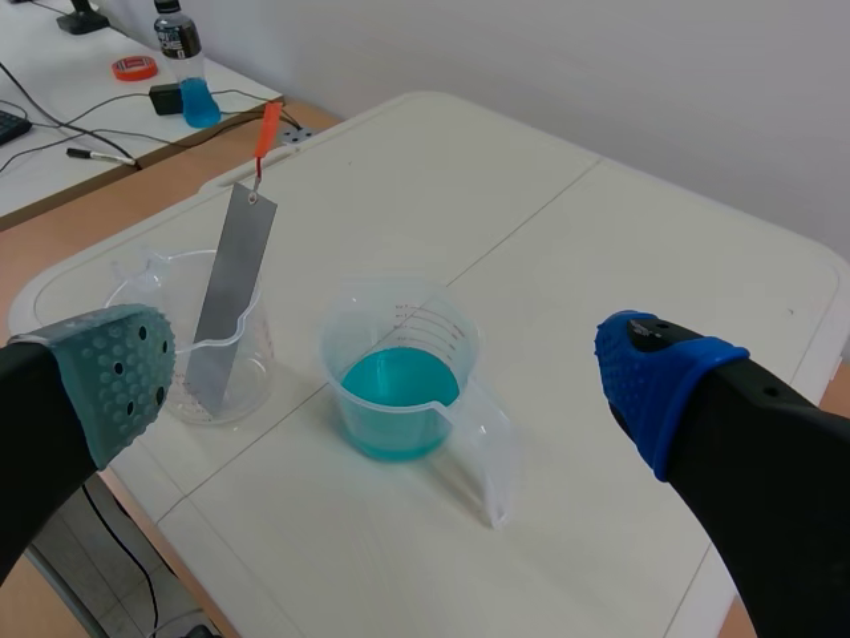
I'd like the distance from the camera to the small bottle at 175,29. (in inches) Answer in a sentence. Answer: Looking through the camera, the small bottle at 175,29 is about 34.3 inches away.
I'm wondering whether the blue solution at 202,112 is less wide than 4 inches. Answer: Yes.
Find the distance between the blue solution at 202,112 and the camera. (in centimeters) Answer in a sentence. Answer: The z-distance from the camera to the blue solution at 202,112 is 99.3 centimeters.
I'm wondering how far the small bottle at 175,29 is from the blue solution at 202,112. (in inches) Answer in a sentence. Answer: The Euclidean distance from the blue solution at 202,112 to the small bottle at 175,29 measures 6.0 inches.
